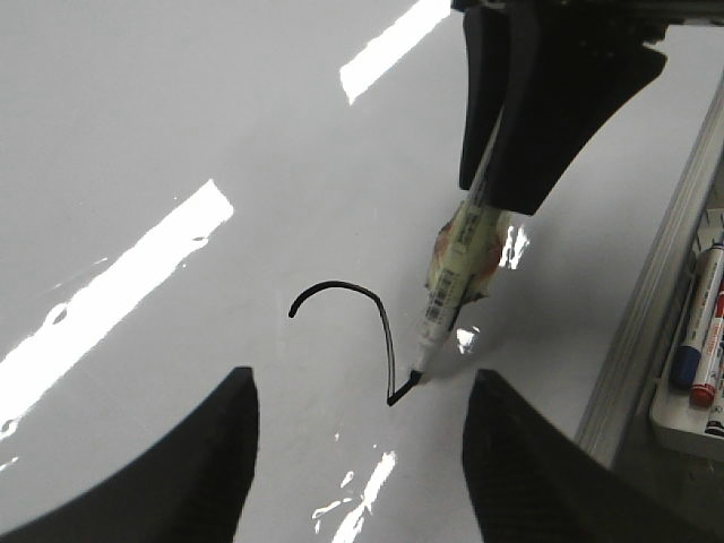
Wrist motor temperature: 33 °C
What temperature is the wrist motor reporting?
The wrist motor is reporting 33 °C.

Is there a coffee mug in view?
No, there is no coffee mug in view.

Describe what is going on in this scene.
A black gripper holds a marker with its dark tip against a glossy white board, at the end of a curved black line. Bright streaks of light reflect off the board. More pens lie in a holder at the right edge.

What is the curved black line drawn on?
On the white board.

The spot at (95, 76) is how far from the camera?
approximately 290 millimeters

